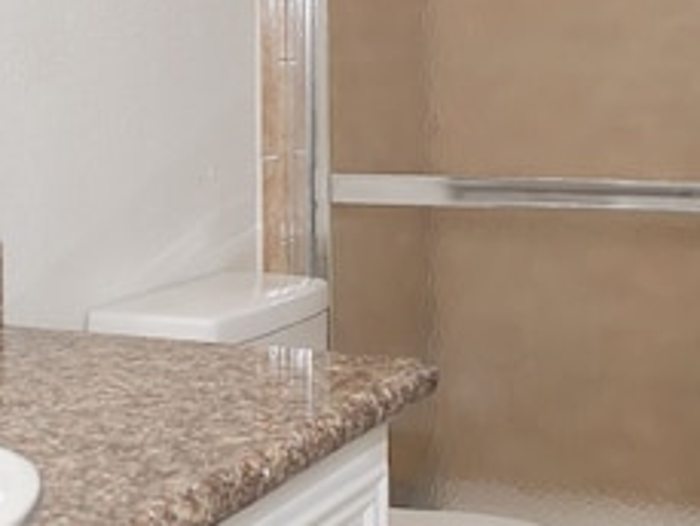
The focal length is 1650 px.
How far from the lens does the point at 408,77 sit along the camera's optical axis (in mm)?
2893

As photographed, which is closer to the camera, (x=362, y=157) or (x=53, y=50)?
(x=53, y=50)

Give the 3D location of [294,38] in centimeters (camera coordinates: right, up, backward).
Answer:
(-10, 39, -286)

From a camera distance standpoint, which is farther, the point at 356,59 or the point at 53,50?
the point at 356,59

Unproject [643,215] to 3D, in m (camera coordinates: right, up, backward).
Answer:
(0.48, 0.08, -2.76)

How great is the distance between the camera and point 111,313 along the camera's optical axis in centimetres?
218

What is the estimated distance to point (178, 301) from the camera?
230cm

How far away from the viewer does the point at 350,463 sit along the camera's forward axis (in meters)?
1.61

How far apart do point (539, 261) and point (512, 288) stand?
67 mm

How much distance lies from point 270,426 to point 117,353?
389mm

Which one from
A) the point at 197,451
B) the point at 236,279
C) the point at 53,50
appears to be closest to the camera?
the point at 197,451

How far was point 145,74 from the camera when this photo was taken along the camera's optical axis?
7.82ft

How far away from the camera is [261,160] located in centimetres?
278

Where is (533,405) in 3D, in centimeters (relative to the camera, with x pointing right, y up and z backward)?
(31, -24, -288)

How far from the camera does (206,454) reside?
1.32m

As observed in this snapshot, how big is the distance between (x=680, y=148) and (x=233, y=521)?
1580 millimetres

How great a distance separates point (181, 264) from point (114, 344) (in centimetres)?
70

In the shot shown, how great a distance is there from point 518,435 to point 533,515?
143 mm

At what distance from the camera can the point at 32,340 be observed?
1.87 m

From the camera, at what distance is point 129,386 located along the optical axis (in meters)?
1.58

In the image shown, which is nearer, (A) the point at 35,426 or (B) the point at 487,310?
(A) the point at 35,426

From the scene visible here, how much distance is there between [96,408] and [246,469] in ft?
0.79

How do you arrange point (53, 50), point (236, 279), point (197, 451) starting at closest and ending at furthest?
point (197, 451), point (53, 50), point (236, 279)
